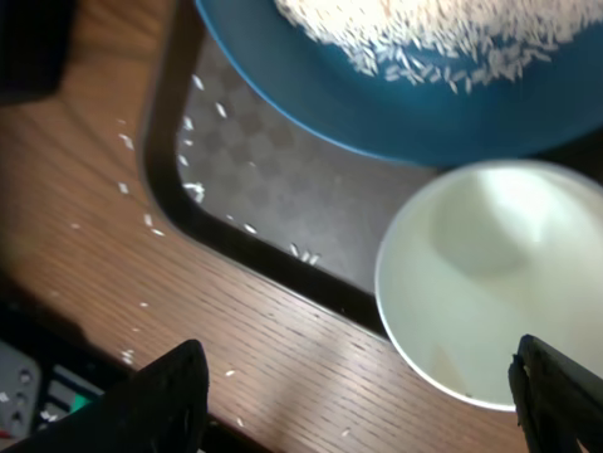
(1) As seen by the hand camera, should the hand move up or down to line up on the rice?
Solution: up
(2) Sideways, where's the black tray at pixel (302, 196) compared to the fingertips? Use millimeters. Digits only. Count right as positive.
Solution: -28
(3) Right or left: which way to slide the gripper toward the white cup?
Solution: right
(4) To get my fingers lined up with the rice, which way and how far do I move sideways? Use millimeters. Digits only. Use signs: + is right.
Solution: 57
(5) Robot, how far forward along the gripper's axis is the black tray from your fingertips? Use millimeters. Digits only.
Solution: 129
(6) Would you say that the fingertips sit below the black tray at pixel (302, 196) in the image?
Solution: yes
